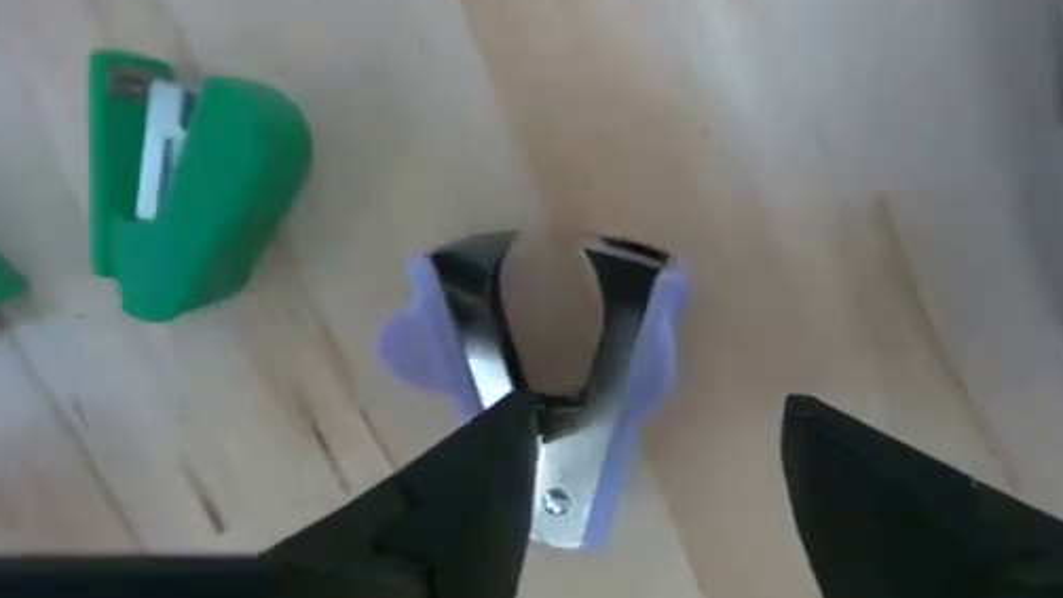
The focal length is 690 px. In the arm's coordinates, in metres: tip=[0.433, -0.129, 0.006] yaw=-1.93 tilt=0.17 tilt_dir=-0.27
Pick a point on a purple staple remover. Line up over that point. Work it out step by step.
Purple staple remover: pixel (613, 368)
Spot straight below the gripper: (661, 407)
Gap right in the image ≈ -0.008 m
Gap up in the image ≈ 0.007 m
Image right, in the arm's axes = (cos(yaw), sin(yaw)) = (cos(-1.93), sin(-1.93)) = (-0.352, -0.936)
Image up, in the arm's axes = (-sin(yaw), cos(yaw)) = (0.936, -0.352)
Move = gap right × image right + gap up × image up = -0.008 × (-0.352, -0.936) + 0.007 × (0.936, -0.352) = (0.009, 0.005) m
New position = tip + move = (0.433, -0.129) + (0.009, 0.005) = (0.442, -0.124) m
Length of the move = √(0.009² + 0.005²) = 0.010 m
Already lined up (within 0.02 m)? 0.010 < 0.02, so yes
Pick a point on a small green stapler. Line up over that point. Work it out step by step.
Small green stapler: pixel (189, 178)
Spot straight below the gripper: (661, 407)
Gap right in the image ≈ -0.071 m
Gap up in the image ≈ 0.038 m
Image right, in the arm's axes = (cos(yaw), sin(yaw)) = (cos(-1.93), sin(-1.93)) = (-0.352, -0.936)
Image up, in the arm's axes = (-sin(yaw), cos(yaw)) = (0.936, -0.352)
Move = gap right × image right + gap up × image up = -0.071 × (-0.352, -0.936) + 0.038 × (0.936, -0.352) = (0.061, 0.053) m
New position = tip + move = (0.433, -0.129) + (0.061, 0.053) = (0.494, -0.076) m
Length of the move = √(0.061² + 0.053²) = 0.081 m
Already lined up (within 0.02 m)? 0.081 ≥ 0.02, so no
